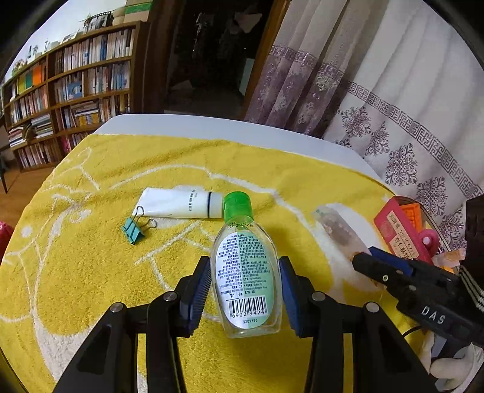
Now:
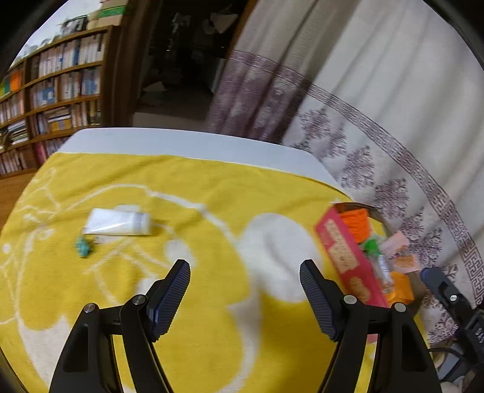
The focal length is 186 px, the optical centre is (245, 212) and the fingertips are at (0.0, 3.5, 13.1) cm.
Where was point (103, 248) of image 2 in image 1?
[160, 233]
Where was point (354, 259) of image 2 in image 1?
[415, 251]
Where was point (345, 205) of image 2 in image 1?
[401, 199]
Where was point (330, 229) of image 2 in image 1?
[392, 221]
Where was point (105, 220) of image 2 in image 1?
[164, 200]
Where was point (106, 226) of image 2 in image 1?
[165, 207]
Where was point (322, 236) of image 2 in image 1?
[383, 229]
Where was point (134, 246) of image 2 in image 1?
[202, 231]
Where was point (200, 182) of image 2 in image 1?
[264, 168]
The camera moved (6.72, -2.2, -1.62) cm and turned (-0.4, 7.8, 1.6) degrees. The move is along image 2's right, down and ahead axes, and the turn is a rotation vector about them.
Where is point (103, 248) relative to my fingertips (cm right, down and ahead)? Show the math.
Same point in image 1: (160, 233)
Lens distortion: too large to triangulate
Depth ≈ 17.6 cm
Right of the camera ≈ -17.3 cm
Down from the camera ≈ 4.4 cm
Offset = (right, down, depth) - fingertips = (-17.3, 4.4, 17.6) - (0.0, 3.5, 13.1) = (-17.3, 0.9, 4.5) cm
Between the fingers? no
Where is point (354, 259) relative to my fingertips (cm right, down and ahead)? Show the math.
Same point in image 1: (415, 251)
Lens distortion: too large to triangulate
Depth ≈ 23.6 cm
Right of the camera ≈ 16.3 cm
Down from the camera ≈ 7.0 cm
Offset = (right, down, depth) - fingertips = (16.3, 7.0, 23.6) - (0.0, 3.5, 13.1) = (16.3, 3.5, 10.5) cm
Between the fingers? no
